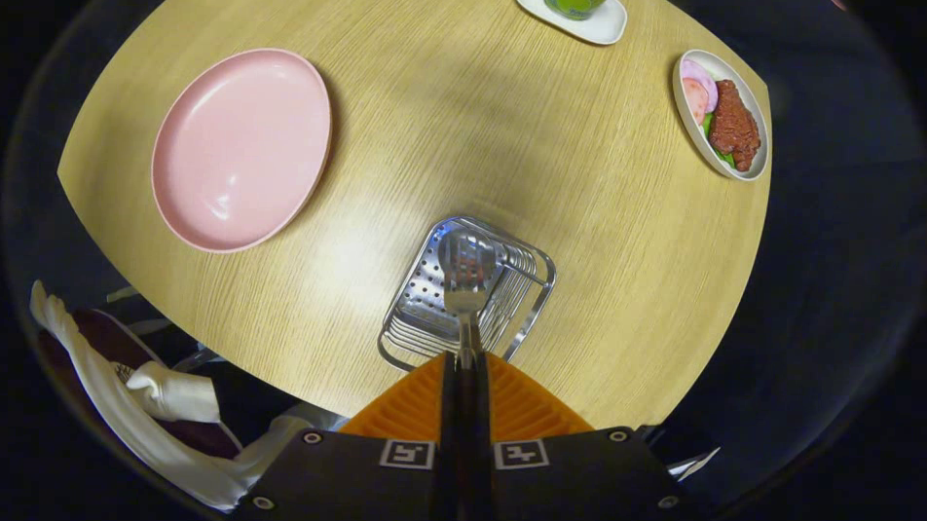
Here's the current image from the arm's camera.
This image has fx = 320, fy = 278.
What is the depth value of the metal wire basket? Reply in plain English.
Looking through the camera, the metal wire basket is about 9.7 inches away.

